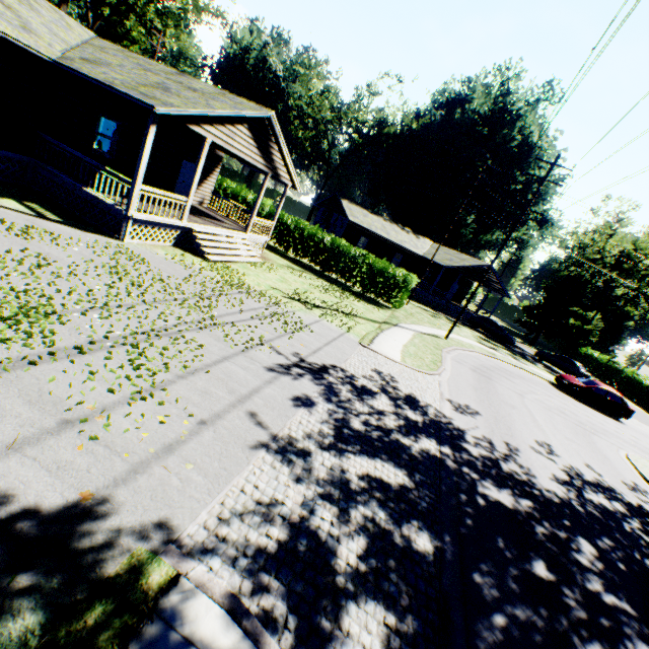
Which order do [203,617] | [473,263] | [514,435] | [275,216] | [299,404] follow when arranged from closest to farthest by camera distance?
[203,617] → [299,404] → [514,435] → [275,216] → [473,263]

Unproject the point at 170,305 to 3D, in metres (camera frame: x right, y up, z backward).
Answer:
(-4.12, 0.50, -8.70)

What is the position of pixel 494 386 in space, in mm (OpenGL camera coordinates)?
(8375, -3075, -16000)

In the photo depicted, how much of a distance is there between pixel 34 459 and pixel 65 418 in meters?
0.72

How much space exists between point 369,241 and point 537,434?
2702 cm

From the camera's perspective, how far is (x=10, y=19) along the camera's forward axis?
10.0 m

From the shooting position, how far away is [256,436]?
5.64 metres

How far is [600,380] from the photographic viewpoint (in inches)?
1767

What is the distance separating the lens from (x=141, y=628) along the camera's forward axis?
2795 mm

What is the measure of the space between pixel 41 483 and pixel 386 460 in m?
5.37

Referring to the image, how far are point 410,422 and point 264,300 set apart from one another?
6.96 metres

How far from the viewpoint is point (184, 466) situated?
4.49 m

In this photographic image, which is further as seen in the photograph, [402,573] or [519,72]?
[519,72]

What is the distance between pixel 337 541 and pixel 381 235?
108 feet

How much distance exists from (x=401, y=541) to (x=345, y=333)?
888 cm

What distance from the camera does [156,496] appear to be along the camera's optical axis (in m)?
3.96

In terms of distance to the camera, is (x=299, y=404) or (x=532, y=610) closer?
(x=532, y=610)

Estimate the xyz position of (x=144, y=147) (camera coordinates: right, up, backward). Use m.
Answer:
(-5.82, 5.72, -10.49)

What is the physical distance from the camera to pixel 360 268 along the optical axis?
22.8m

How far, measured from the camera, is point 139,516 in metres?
3.68

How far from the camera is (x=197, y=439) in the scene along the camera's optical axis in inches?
198

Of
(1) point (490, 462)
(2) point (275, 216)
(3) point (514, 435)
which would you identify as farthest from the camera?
(2) point (275, 216)

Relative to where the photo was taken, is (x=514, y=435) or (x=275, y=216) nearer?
(x=514, y=435)
